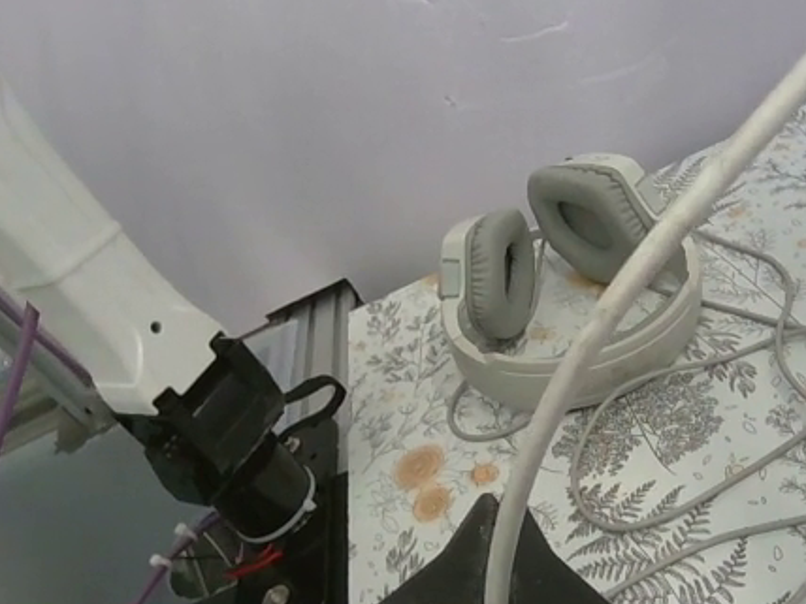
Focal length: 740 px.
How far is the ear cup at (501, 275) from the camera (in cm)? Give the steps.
True size ≈ 9.5 cm
Opposite edges: (499, 341), (503, 211)
Size in pixels = √((503 - 499)² + (341 - 211)²) = 130 px
Depth = focal length · true size / size in pixels = 740 · 9.5 / 130 = 54.1 cm
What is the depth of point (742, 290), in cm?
51.6
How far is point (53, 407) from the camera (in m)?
0.793
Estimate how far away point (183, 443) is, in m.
0.420
